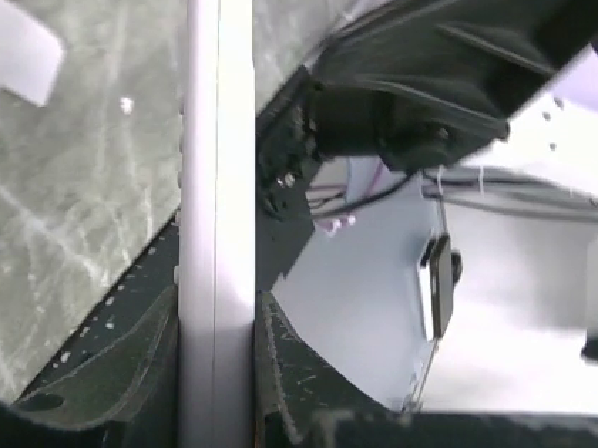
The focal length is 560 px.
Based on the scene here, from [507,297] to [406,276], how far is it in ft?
1.204

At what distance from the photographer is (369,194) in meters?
0.622

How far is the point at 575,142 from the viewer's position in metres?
0.419

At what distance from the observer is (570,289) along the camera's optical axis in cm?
97.5

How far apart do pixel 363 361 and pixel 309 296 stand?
0.569ft

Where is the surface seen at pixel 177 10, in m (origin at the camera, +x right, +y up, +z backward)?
(-0.074, 0.130, -0.336)

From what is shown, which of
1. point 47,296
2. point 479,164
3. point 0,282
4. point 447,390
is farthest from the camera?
point 447,390

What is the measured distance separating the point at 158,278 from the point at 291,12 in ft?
0.837

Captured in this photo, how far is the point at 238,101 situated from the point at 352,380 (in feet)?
1.739

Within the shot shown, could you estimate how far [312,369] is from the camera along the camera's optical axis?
91 millimetres

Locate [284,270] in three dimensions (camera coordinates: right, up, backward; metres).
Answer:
(-0.013, -0.039, -0.460)

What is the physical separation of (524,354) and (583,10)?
3.438 ft

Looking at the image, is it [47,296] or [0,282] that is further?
[47,296]

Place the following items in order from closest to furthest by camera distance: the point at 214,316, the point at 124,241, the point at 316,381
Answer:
the point at 316,381 → the point at 214,316 → the point at 124,241

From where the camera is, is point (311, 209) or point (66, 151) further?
point (311, 209)

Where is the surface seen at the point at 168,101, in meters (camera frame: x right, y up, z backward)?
(-0.079, 0.074, -0.333)

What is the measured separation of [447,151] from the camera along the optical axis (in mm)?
406

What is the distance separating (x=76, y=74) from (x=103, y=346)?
143 millimetres

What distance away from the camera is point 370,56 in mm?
158

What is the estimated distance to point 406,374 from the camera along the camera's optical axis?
2.589 feet

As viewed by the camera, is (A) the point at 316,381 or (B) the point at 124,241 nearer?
(A) the point at 316,381

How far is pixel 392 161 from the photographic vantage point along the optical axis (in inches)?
17.23

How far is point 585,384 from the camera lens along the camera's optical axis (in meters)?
1.096
